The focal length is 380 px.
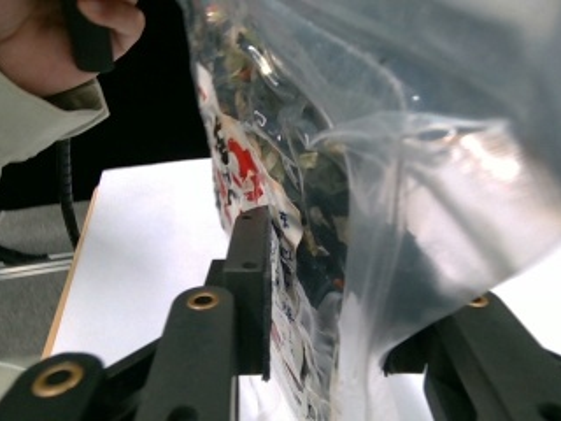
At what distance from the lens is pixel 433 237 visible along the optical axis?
6.7 cm

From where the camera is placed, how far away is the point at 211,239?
1.234 feet

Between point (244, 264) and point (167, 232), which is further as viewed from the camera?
point (167, 232)

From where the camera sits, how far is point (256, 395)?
0.756 ft

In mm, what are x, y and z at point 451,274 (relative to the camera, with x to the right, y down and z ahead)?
(30, 11, 68)

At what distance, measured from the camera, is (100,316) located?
300 mm

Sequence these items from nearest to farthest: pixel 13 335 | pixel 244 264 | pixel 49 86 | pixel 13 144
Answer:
1. pixel 244 264
2. pixel 49 86
3. pixel 13 144
4. pixel 13 335

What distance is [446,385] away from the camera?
0.215 ft

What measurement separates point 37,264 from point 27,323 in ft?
0.841

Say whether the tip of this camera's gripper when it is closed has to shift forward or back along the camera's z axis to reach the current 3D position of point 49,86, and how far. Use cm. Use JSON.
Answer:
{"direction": "forward", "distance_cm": 15.3}

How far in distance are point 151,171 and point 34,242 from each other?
115.9 cm

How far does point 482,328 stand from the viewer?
0.061 m

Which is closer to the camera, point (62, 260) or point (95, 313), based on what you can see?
point (95, 313)

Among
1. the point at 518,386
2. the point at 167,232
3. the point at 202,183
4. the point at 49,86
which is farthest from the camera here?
the point at 202,183

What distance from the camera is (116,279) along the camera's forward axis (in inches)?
13.10

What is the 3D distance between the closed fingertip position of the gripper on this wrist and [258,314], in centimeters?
4.3

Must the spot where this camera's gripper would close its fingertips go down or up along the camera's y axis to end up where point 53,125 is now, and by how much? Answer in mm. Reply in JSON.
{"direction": "up", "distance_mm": 72}

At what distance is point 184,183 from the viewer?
462 mm

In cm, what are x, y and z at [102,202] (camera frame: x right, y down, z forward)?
(-20.2, -0.9, 43.1)

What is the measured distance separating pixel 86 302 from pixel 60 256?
3.883ft

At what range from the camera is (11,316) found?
1.144 m

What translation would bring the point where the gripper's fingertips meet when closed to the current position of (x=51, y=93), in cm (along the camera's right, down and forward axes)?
(-17.8, -9.3, 16.7)

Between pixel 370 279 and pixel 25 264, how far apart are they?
1.524 m

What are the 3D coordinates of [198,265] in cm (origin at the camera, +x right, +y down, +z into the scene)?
(-7.4, 5.0, 34.6)

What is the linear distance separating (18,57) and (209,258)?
20.8 centimetres
